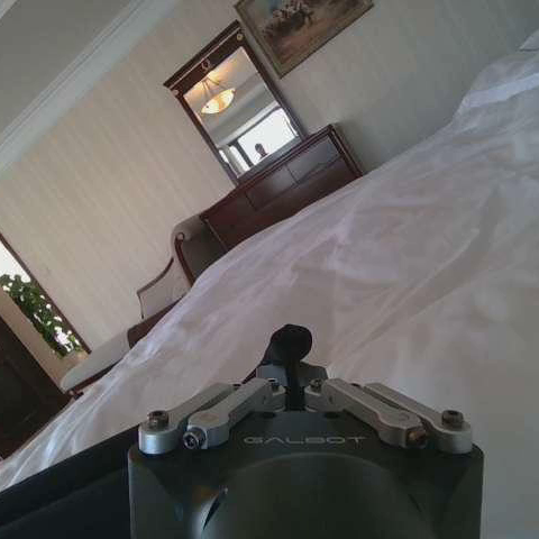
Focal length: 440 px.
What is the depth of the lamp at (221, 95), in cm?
340.3
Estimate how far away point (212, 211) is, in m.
3.261
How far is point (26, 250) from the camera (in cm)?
434.5
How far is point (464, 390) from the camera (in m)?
0.221
